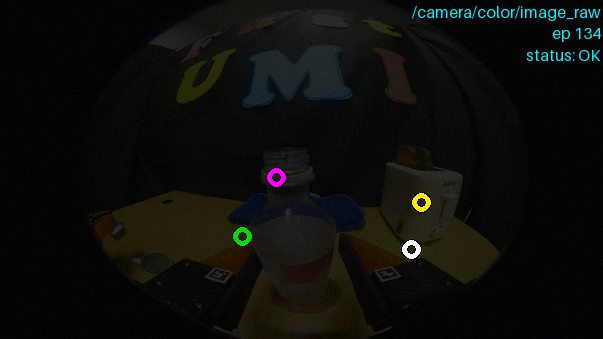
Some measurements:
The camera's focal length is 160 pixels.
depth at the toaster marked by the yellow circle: 19 centimetres
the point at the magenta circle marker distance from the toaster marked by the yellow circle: 25 centimetres
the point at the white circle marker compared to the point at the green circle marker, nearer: the point at the white circle marker
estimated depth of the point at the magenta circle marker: 9 centimetres
